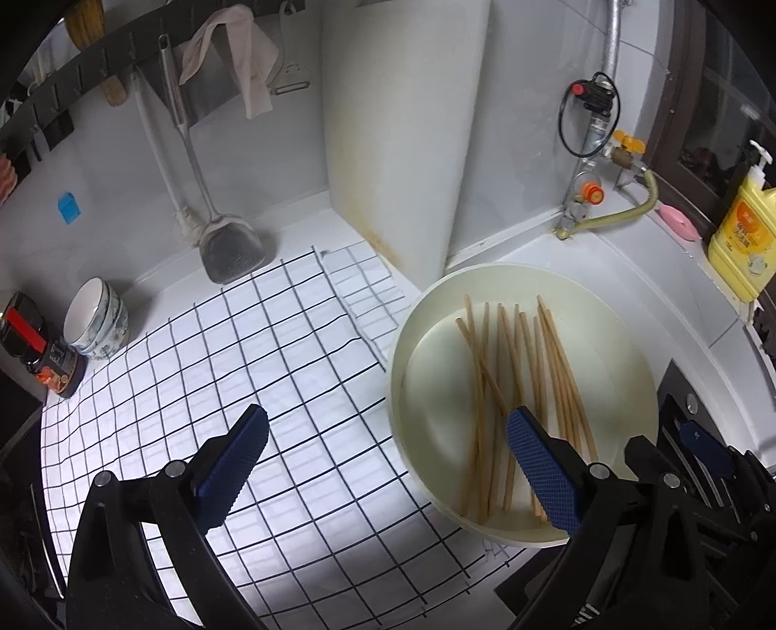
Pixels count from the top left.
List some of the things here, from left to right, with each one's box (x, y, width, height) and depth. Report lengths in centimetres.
- metal spatula: [159, 34, 107, 250]; 36.2 cm
- white cutting board: [323, 0, 167, 289]; 21.7 cm
- wooden chopstick: [479, 302, 13, 220]; 23.6 cm
- wooden chopstick: [488, 314, 18, 204]; 26.4 cm
- wooden chopstick: [537, 296, 61, 165]; 33.1 cm

